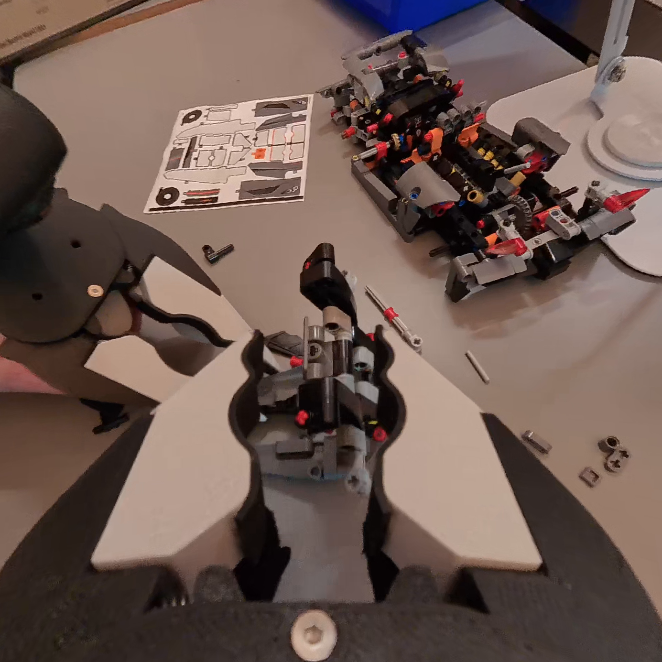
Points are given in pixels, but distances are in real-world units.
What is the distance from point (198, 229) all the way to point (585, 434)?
1.071 feet

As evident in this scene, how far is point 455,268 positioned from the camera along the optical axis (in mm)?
257

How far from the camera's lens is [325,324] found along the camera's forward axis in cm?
15.8

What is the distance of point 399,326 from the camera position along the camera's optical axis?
0.265 metres

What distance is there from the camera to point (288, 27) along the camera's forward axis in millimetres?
519

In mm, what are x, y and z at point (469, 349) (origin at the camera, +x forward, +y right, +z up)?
(256, 91, -14)

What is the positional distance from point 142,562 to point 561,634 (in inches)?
2.47

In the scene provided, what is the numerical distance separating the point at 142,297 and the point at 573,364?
0.256 m

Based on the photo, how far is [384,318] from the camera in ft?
0.908

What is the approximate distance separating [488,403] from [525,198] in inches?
5.76

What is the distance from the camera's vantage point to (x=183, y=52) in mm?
517

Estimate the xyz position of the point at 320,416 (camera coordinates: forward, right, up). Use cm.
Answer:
(11.9, -0.3, -2.8)

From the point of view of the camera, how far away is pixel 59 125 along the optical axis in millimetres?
464

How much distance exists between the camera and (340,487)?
0.217 metres

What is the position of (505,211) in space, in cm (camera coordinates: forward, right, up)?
(28.5, 12.3, 8.1)

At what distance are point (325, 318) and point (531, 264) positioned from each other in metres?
0.169

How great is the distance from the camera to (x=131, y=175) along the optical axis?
0.399 m
